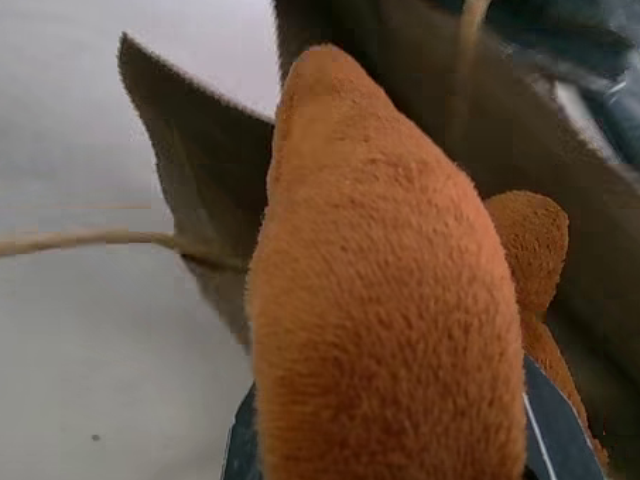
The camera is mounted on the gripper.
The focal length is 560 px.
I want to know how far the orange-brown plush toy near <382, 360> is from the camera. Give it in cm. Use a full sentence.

Seen from the camera, the orange-brown plush toy near <382, 360> lies at a depth of 4.8 centimetres.

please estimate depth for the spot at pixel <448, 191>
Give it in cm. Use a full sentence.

The spot at pixel <448, 191> has a depth from the camera of 5.7 centimetres.

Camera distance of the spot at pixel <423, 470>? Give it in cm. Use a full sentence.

The estimated depth of the spot at pixel <423, 470> from the camera is 4.9 centimetres.

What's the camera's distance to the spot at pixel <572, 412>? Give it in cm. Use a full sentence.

The camera is separated from the spot at pixel <572, 412> by 6.3 centimetres.

